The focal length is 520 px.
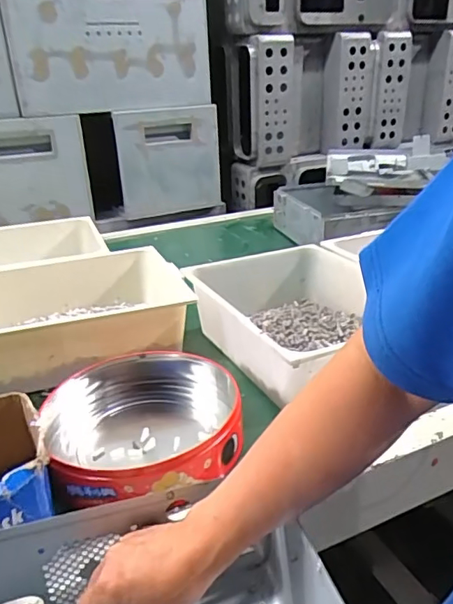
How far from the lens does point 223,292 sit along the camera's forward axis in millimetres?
942

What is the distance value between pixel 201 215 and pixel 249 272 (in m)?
0.697

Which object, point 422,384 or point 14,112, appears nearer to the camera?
point 422,384

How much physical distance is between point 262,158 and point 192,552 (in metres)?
1.437

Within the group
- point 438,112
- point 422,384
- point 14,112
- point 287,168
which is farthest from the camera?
point 438,112

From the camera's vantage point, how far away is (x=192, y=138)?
1.563 metres

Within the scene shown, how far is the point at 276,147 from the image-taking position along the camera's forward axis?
5.462 feet

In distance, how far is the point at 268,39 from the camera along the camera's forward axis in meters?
1.523

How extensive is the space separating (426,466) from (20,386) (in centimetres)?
57.1

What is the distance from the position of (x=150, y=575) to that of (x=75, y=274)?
0.730m

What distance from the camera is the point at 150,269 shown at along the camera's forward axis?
1035 mm

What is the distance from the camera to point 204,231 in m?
1.482

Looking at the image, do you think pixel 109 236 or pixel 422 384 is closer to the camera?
pixel 422 384

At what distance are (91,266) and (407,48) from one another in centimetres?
135.5

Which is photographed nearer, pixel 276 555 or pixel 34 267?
pixel 276 555

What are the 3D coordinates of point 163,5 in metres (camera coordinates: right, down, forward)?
(-0.168, -0.798, 1.415)

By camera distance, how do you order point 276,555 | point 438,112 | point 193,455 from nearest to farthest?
1. point 276,555
2. point 193,455
3. point 438,112

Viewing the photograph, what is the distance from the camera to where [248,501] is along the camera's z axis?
0.363m

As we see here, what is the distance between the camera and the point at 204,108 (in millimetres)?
1539

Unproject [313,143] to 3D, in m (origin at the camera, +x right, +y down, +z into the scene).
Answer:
(0.304, -0.551, 1.809)

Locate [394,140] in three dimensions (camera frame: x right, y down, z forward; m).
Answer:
(0.602, -0.577, 1.854)

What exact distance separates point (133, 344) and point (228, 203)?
99.2 cm

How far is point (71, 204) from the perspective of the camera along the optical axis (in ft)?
4.914
